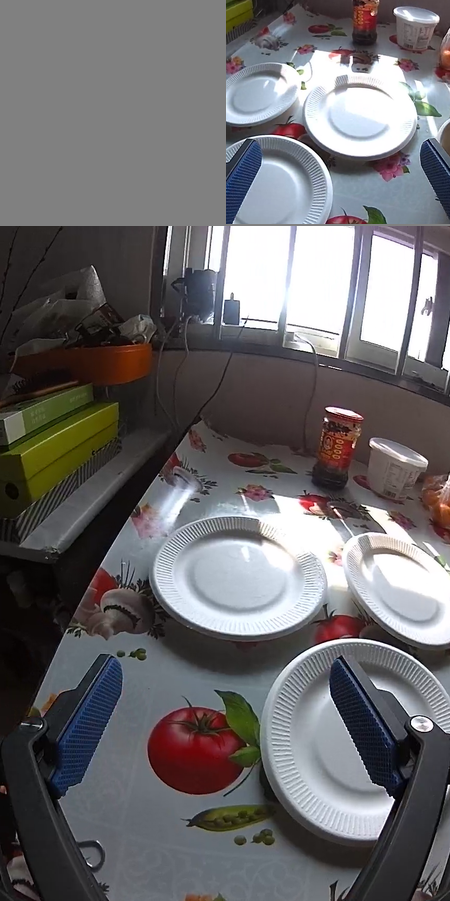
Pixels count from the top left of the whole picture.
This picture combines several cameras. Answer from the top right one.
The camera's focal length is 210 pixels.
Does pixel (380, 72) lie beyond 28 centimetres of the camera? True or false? True
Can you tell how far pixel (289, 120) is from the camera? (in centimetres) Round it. 34 centimetres
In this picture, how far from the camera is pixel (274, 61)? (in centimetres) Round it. 47 centimetres
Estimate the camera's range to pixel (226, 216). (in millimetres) 72 millimetres
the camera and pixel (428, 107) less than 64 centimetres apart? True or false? True
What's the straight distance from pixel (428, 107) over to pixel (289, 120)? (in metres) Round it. 0.24 metres
